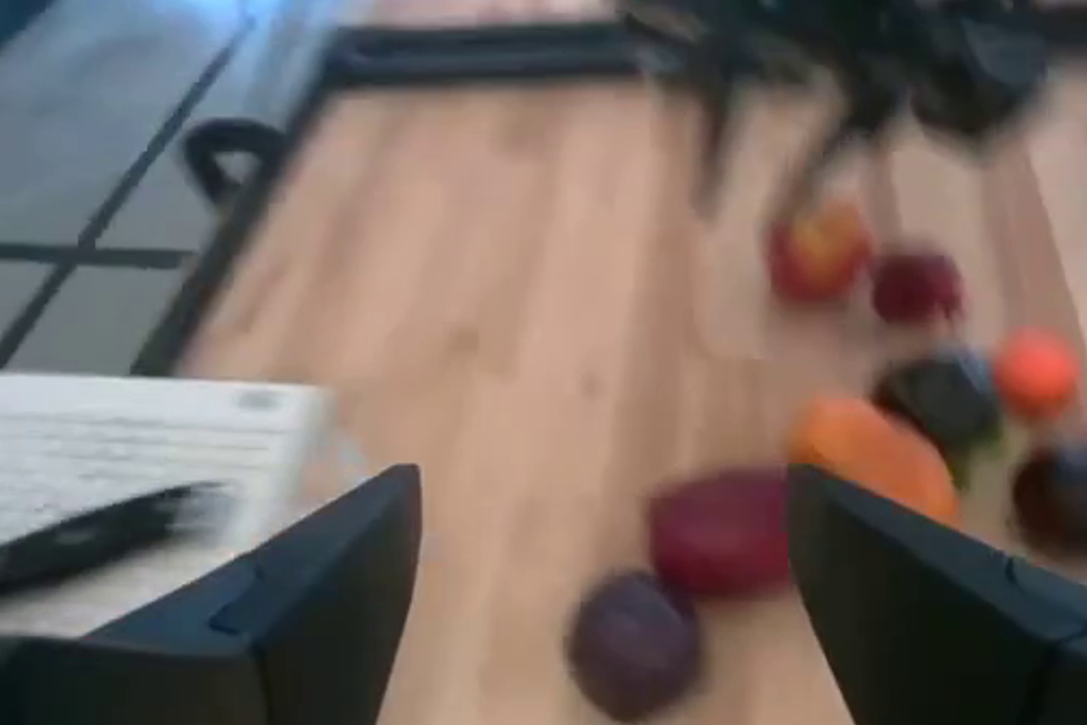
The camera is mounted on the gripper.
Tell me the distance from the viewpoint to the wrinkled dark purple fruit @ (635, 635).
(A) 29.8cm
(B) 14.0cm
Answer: A
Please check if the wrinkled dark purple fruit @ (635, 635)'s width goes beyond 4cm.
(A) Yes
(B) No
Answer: A
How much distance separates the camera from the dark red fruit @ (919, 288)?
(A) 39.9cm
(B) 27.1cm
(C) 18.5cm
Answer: A
